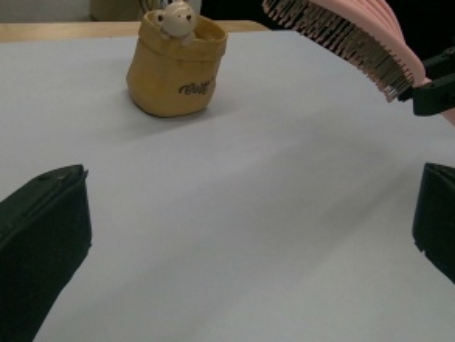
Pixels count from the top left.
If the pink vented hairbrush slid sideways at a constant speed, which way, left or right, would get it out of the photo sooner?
right
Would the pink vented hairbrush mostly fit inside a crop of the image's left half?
no
